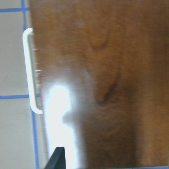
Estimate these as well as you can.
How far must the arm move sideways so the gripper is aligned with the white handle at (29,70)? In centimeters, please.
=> 15.7 cm to the left
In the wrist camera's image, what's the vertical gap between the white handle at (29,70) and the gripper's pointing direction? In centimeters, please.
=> 7.4 cm up
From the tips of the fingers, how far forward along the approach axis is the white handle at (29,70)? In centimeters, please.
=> 18.0 cm
